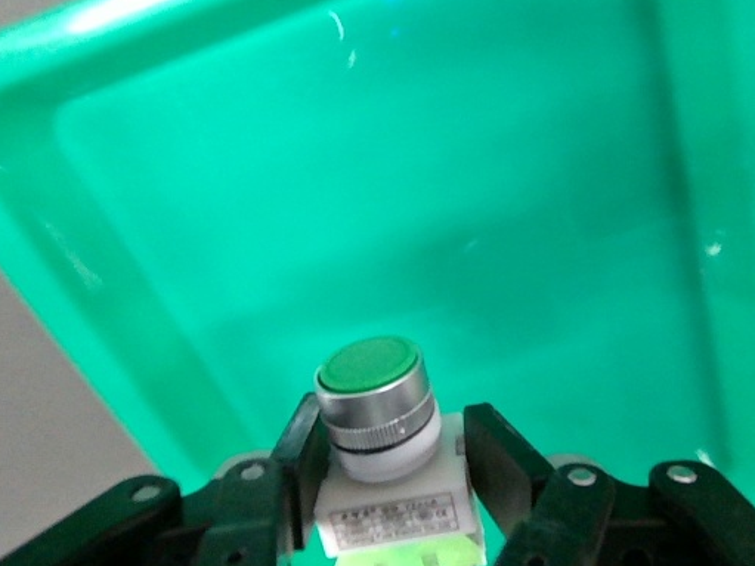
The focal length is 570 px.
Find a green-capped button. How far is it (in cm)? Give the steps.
Position in the image: (368, 365)
Opposite edges: (320, 380), (416, 348)
Size in pixels = √((416 − 320)² + (380 − 348)²) = 101 px
Physical size ≈ 2.4 cm
Distance = focal length × physical size ÷ size in pixels = 570 × 2.4 ÷ 101 = 13.5 cm
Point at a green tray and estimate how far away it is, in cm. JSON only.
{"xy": [467, 114], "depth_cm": 20.4}
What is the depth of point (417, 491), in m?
0.13
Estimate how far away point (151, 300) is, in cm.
22.6
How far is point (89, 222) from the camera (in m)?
0.21
